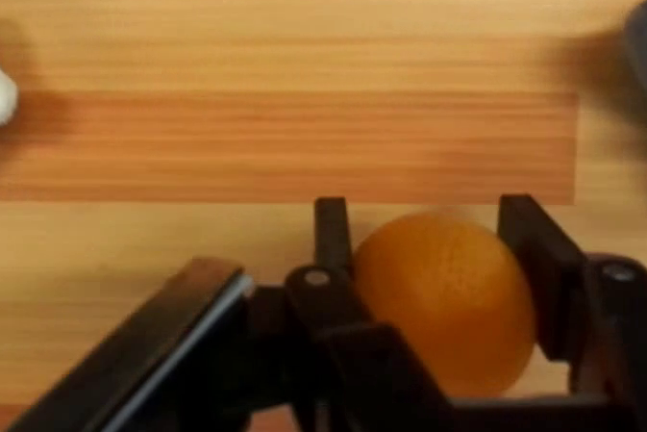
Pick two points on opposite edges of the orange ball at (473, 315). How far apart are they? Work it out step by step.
Real size ≈ 4.2 cm
Edge pixels: (387, 222), (524, 370)
Size in pixels = √((524 − 387)² + (370 − 222)²) = 202 px
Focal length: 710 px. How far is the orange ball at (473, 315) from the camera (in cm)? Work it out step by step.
Depth = focal length × real size ÷ size in pixels = 710 × 4.2 ÷ 202 = 14.8 cm
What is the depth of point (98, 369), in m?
0.100
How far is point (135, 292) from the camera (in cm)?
20.5
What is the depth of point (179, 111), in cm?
19.8
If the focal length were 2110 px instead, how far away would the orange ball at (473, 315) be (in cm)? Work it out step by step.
Depth = focal length × real size ÷ size in pixels = 2110 × 4.2 ÷ 202 = 43.9 cm
